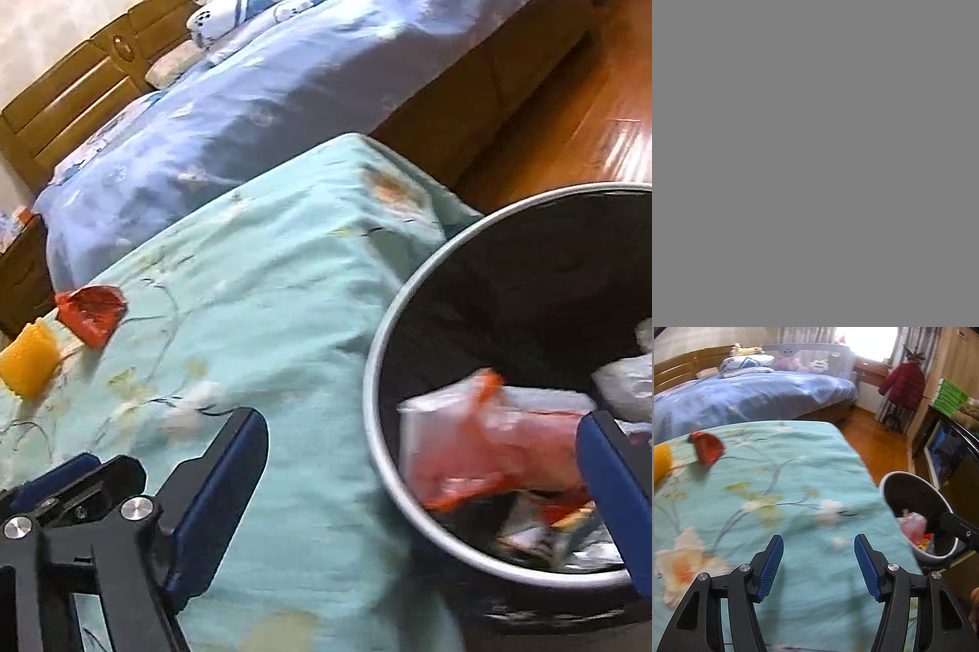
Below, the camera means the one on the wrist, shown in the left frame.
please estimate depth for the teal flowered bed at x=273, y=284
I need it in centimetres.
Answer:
26.5 centimetres
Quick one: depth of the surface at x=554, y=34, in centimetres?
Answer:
102.0 centimetres
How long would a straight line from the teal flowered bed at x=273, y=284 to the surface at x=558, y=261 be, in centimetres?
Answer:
16.0 centimetres
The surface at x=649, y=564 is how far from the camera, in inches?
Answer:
2.4 inches
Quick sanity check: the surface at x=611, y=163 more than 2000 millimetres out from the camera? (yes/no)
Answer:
No
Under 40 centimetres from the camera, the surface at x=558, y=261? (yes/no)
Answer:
Yes
